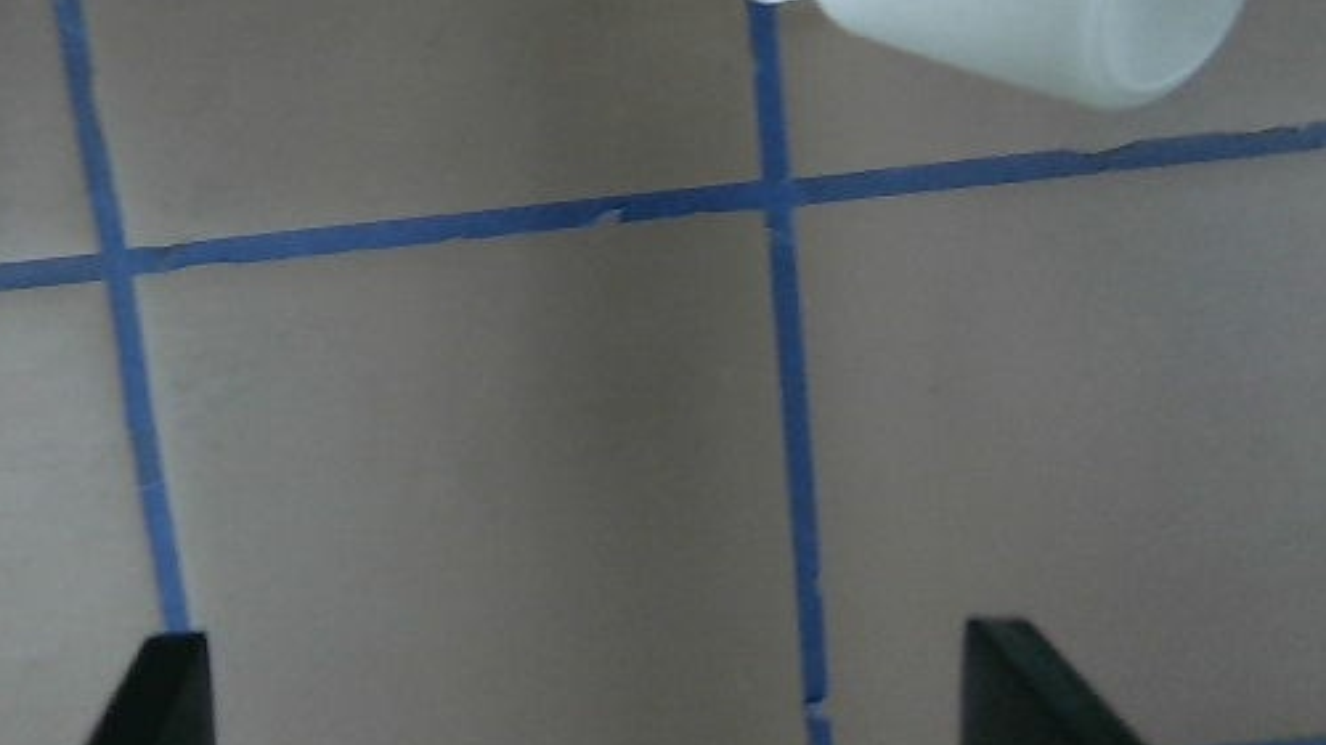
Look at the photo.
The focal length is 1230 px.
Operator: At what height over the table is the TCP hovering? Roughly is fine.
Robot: About 28 centimetres.
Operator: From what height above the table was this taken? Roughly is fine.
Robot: About 43 centimetres.
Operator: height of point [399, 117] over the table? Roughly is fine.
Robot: About 0 centimetres.
